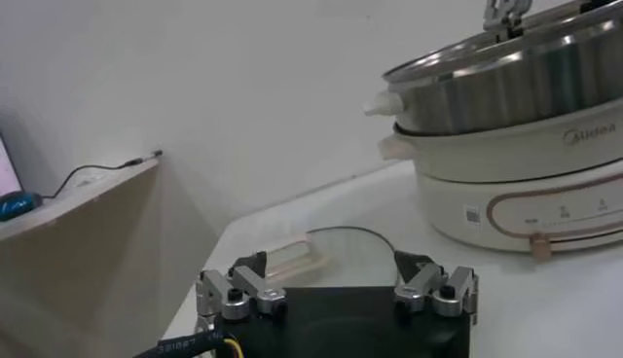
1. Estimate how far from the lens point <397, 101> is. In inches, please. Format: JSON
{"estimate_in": 14.4}
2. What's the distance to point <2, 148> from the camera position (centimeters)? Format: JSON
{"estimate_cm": 72.6}
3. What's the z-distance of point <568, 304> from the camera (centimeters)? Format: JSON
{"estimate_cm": 27.2}
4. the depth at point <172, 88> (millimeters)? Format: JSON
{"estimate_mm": 716}
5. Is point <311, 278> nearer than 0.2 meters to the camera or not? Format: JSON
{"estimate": false}
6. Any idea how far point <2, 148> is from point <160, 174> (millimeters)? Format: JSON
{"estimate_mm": 344}
